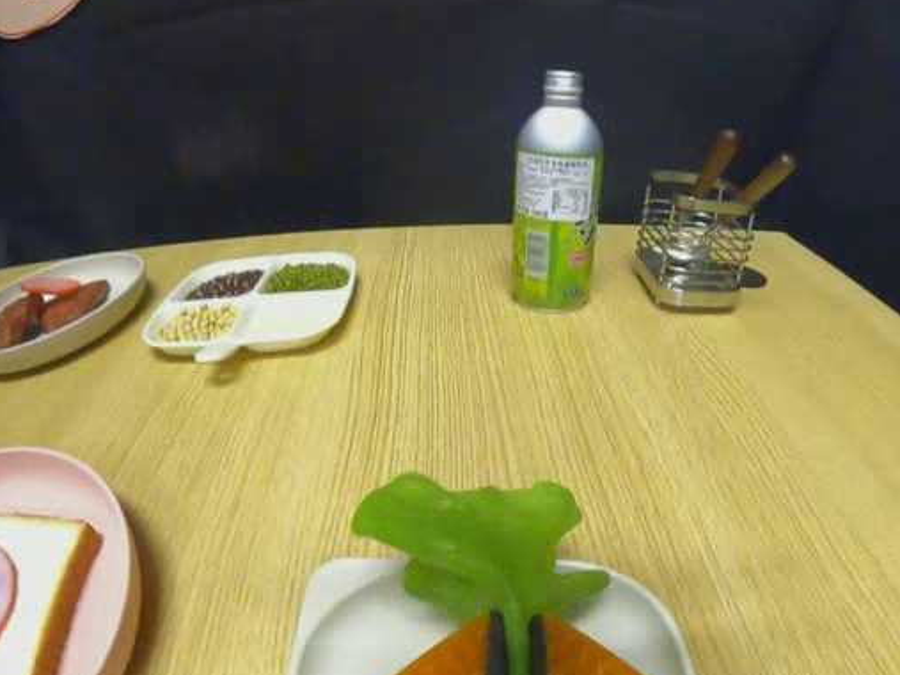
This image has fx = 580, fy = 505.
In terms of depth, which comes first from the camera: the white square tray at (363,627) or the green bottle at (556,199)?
white square tray
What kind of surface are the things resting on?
They are on a light tabletop with a wood-grain pattern.
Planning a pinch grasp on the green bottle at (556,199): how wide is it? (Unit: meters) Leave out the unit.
0.07
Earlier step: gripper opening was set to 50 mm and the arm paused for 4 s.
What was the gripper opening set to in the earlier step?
50 mm
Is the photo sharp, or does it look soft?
It looks somewhat soft, with little fine detail.
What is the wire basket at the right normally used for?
Holding utensils
